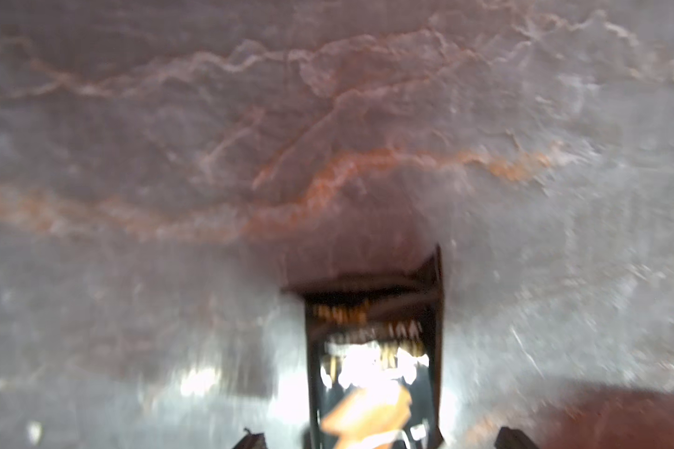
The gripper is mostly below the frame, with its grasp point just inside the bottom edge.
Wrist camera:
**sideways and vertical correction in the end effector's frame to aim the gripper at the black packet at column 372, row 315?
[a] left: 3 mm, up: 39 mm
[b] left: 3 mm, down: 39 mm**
a

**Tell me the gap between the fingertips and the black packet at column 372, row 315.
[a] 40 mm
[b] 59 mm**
a

